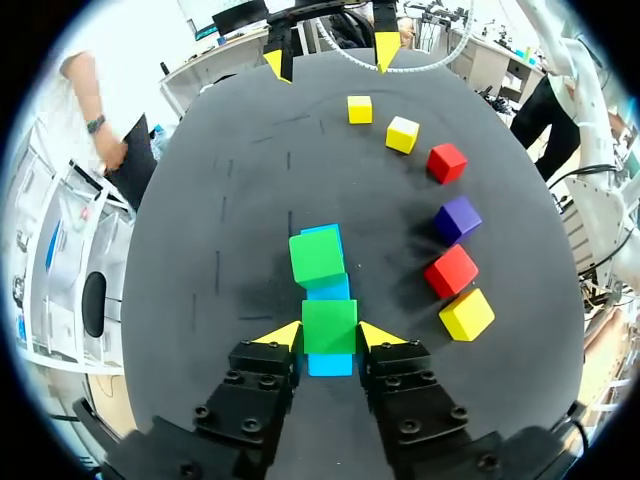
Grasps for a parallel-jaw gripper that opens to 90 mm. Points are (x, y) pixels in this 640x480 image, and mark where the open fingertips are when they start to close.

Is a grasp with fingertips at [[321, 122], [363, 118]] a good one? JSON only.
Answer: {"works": false, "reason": "finger_hits_object"}

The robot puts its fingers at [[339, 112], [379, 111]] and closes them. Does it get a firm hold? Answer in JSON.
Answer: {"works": true}

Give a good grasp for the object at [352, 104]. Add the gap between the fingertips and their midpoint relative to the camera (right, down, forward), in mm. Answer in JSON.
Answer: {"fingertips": [[341, 115], [377, 114]], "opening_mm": 50, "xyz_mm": [42, -179, 249]}

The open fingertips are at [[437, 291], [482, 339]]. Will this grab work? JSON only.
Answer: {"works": false, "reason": "blocked"}

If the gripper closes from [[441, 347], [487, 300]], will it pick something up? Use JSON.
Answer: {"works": true}

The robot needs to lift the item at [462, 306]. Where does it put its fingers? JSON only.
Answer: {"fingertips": [[438, 346], [480, 288]]}

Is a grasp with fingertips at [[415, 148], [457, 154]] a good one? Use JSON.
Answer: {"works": false, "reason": "slips"}

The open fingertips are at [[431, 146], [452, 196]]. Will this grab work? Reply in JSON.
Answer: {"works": true}

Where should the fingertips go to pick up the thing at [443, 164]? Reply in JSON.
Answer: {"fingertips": [[419, 174], [468, 167]]}

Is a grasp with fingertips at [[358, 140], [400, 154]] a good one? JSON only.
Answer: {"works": false, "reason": "slips"}

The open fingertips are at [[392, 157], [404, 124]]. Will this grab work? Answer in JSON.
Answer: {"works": true}

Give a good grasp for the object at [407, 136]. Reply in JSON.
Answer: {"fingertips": [[382, 133], [422, 148]]}

